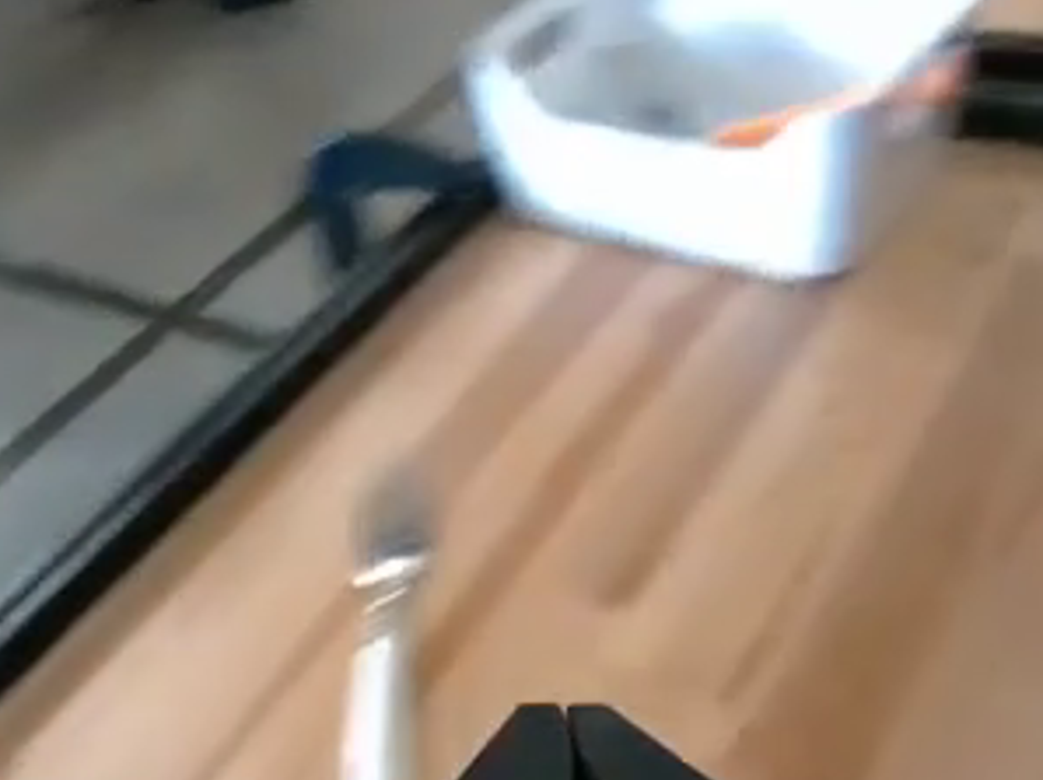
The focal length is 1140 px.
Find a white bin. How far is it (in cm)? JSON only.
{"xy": [680, 40], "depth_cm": 59.3}
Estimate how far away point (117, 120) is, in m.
3.08
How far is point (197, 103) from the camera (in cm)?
305.5
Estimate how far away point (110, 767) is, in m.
0.38
